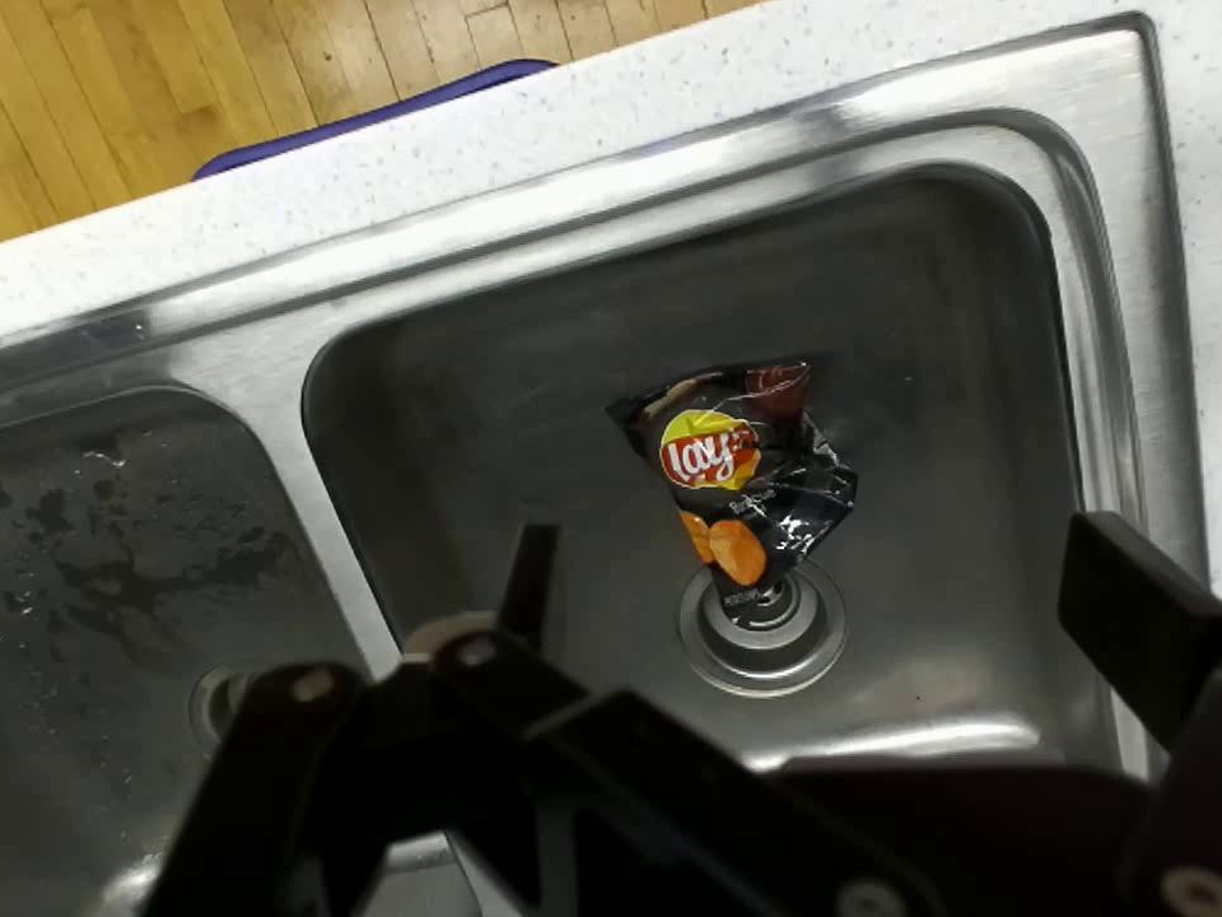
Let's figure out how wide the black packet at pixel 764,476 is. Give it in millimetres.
98
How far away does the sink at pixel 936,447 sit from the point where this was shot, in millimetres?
567
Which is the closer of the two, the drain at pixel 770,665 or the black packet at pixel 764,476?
black packet
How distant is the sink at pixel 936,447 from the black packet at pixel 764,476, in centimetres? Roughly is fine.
11
